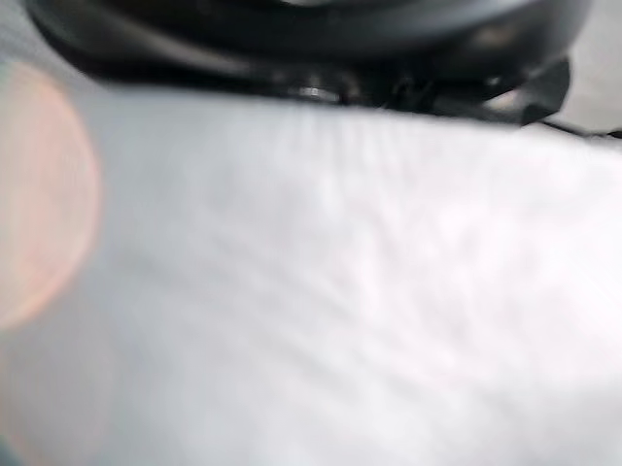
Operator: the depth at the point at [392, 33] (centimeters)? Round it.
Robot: 12 cm
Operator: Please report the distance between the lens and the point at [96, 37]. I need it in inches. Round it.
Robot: 5 in
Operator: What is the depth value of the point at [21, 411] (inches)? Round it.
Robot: 5 in
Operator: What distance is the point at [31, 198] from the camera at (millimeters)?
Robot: 160 mm
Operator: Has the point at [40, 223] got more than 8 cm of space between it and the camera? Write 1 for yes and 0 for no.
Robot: 1
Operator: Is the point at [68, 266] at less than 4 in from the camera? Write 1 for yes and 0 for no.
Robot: 0
